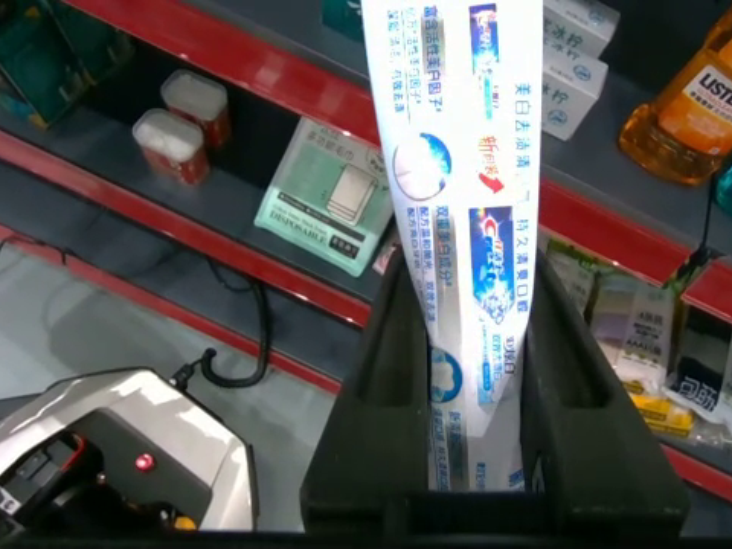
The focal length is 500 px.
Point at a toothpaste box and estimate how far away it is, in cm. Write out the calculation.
Location: (575, 73)
Opposite edges: (545, 130), (580, 53)
Size in the image = √((580 - 545)² + (130 - 53)²) = 85 px
Physical size ≈ 5.9 cm
Distance = focal length × physical size / size in the image = 500 × 5.9 / 85 = 34.7 cm
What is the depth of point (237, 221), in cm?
76.0
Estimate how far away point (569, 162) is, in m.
0.38
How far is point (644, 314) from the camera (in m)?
0.76
